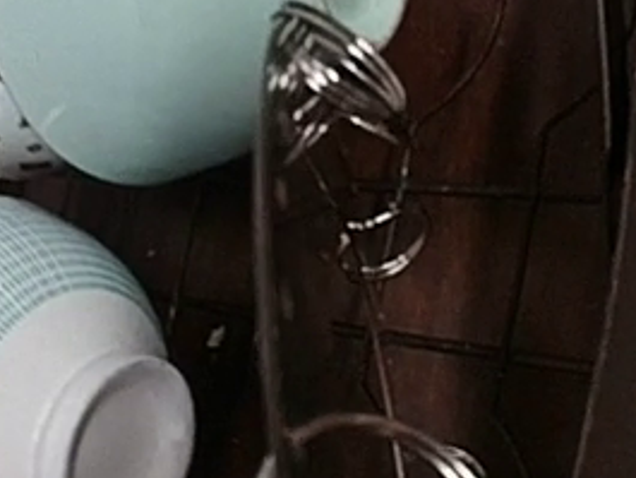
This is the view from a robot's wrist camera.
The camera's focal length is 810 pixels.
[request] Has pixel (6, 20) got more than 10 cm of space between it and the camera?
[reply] yes
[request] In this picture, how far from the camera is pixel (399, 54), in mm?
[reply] 229 mm
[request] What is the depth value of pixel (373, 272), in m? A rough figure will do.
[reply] 0.21 m
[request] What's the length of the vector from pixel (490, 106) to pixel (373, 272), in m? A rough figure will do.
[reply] 0.05 m
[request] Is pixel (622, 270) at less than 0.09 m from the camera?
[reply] no
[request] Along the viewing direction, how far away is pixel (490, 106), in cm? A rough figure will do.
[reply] 21 cm
